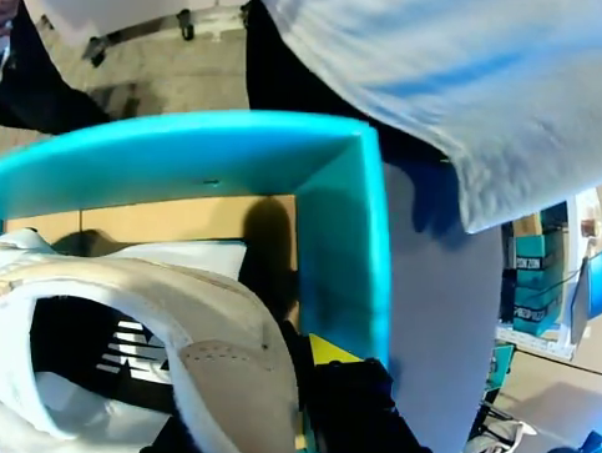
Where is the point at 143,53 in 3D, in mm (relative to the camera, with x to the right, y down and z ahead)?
(-779, -904, 941)

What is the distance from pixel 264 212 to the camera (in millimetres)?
229

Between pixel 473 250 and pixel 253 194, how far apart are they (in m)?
0.29

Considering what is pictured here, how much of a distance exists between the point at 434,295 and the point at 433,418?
199mm

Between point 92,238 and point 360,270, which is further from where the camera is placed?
point 92,238

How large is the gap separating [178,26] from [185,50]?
0.21m

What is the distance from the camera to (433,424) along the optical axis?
26.9 centimetres

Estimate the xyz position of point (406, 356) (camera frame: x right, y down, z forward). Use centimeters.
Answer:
(12.7, 15.0, 26.4)

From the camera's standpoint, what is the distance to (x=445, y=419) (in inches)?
10.85

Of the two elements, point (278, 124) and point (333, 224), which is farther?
point (333, 224)

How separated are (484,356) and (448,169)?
0.950 feet

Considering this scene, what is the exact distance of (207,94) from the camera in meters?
1.01

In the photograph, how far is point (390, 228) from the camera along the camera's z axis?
26.7 centimetres

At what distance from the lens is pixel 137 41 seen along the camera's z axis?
931mm

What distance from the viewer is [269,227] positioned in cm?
22.9

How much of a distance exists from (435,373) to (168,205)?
0.37m

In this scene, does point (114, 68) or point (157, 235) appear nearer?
point (157, 235)

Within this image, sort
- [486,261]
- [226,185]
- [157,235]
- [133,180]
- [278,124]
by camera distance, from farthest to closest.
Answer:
[486,261] → [157,235] → [226,185] → [133,180] → [278,124]

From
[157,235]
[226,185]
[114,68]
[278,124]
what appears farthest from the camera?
[114,68]

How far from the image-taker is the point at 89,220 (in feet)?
0.62

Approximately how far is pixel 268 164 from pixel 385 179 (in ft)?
0.55

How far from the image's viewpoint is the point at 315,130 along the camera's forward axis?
0.10 metres

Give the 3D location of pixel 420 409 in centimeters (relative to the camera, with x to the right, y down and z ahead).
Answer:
(16.8, 24.5, 26.4)
